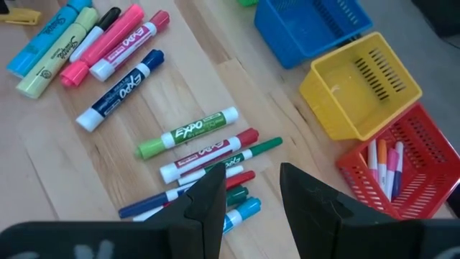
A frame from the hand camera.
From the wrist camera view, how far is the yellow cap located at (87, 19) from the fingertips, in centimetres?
27.3 centimeters
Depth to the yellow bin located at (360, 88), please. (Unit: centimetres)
37.0 centimeters
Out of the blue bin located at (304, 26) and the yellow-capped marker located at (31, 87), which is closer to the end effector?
The yellow-capped marker
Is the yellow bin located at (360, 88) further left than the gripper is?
No
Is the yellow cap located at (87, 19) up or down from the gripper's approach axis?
Up
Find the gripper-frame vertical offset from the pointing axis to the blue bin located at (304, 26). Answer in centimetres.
Up 8.1 centimeters
